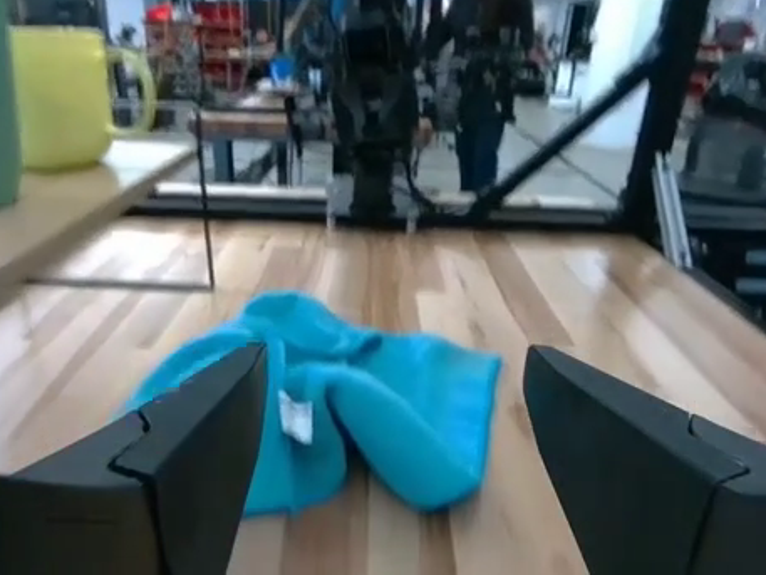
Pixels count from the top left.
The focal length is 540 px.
### The gripper should point straight at the mug at (61, 56). How far must it move in each in-plane direction, in cm?
Left by 20.6 centimeters; up by 7.2 centimeters.

### Must the end effector translate rightward to align with the cloth at (423, 379)? Write 1 for yes and 0 for no.
1

### Is the cloth at (423, 379) higher or lower than the gripper's aim point in the wrist camera, and by what distance, in cm?
Down by 15.3 centimeters.

### Can you tell how far the cloth at (423, 379) is from the camera, in cm?
40.2 centimeters.

### How far forward along the approach axis does the mug at (61, 56) sit relative to the gripper's fingertips, in cm?
28.4 centimeters.

